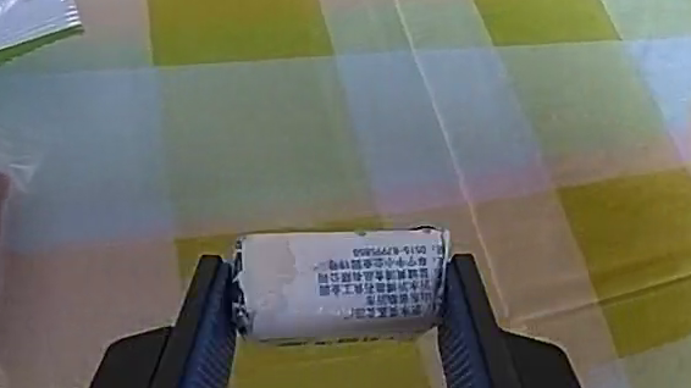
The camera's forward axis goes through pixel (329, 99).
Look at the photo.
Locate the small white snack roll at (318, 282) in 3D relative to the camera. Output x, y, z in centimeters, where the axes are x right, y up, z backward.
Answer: -0.3, -2.8, -11.1
